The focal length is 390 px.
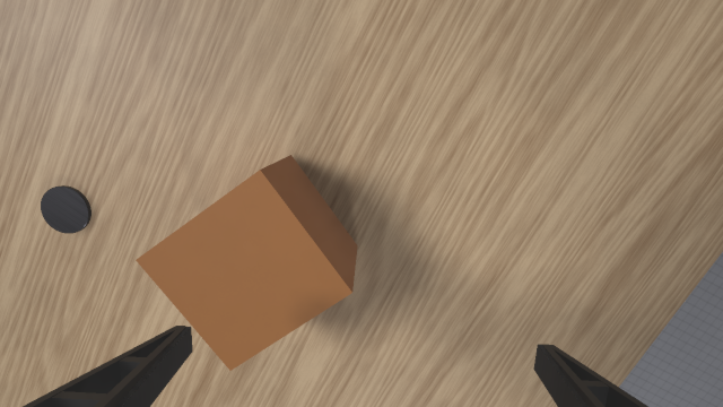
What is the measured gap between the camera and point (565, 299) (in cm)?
17.3

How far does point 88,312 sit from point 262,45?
0.475ft

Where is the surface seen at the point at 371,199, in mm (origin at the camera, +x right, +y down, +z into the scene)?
(4, -2, 166)

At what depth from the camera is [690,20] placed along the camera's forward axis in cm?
14.8

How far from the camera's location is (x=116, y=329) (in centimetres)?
18.2

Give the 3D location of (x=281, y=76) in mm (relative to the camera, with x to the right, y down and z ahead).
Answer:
(-32, -51, 156)

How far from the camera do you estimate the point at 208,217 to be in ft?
0.40

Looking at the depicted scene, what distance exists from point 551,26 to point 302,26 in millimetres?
96

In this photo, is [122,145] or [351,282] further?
[122,145]

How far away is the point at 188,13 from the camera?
15.1 cm

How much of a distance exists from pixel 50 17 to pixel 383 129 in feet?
0.45

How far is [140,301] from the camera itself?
0.18 m

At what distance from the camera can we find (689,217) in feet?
0.54

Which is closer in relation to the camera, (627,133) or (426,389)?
(627,133)

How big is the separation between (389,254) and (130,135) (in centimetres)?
12.0

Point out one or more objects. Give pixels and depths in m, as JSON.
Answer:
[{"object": "block", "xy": [255, 262], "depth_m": 0.123}, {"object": "coin", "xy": [66, 209], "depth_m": 0.168}]

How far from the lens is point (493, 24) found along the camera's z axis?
150mm
